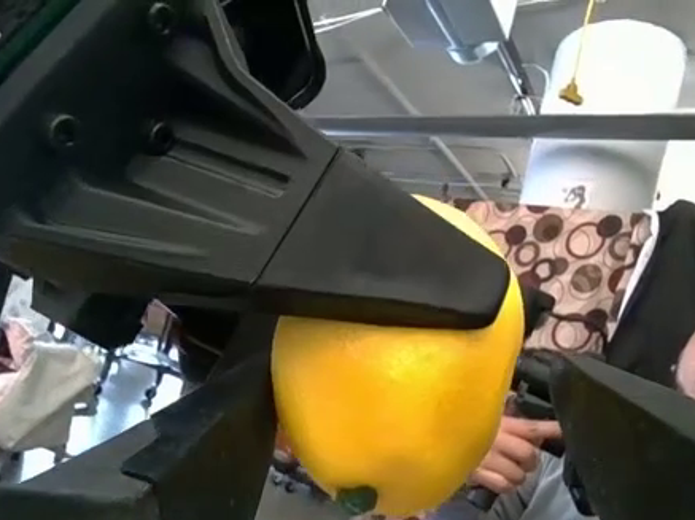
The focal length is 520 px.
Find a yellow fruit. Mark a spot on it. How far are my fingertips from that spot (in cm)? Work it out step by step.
Where the fingertips would meet: at (415, 382), depth: about 11.0 cm
Yellow fruit: at (390, 391), depth: about 8.1 cm
Forward = object depth - fingertip depth = 8.1 - 11.0 = -2.9 cm
Right of the fingertips: about -0.7 cm
Down from the fingertips: about -0.3 cm
Distance = sqrt(forward^2 + right^2 + down^2) = sqrt((-2.9)^2 + (-0.7)^2 + (-0.3)^2) = 3.0 cm
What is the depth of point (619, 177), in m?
1.772
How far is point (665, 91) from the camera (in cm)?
174.4
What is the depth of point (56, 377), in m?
2.091
